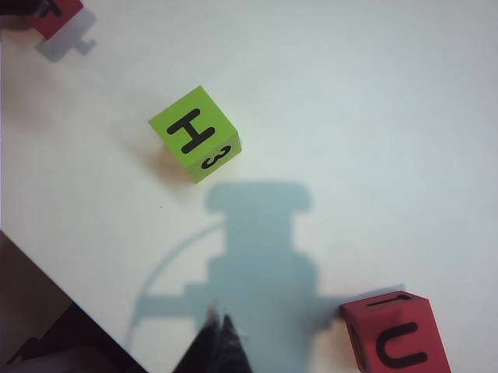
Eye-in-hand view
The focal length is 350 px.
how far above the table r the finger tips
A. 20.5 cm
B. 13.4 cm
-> A
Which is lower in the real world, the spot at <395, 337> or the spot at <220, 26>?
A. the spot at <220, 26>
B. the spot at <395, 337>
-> A
